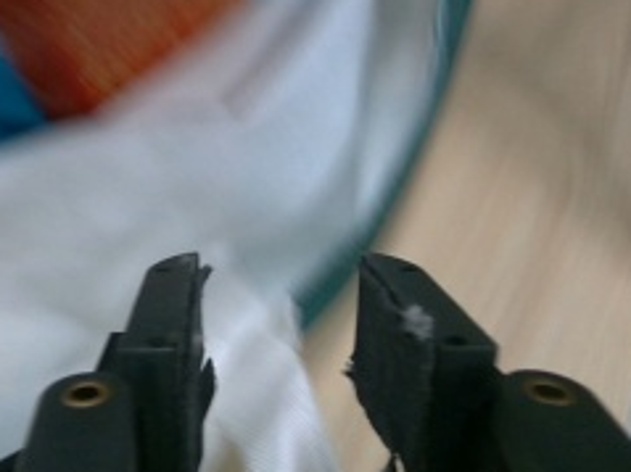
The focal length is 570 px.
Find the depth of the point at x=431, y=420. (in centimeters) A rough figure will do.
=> Its depth is about 7 centimetres.
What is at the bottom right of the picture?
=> It is a black gripper finger with a brass-coloured ring on it.
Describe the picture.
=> A blurry close-up shows two black gripper fingers over white fabric-like material with a teal edge, with a light wood-like surface on the right and orange and blue patches at the top left.
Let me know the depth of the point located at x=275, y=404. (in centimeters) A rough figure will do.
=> I'd estimate 17 centimetres.
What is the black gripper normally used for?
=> It is used for grasping and holding objects.
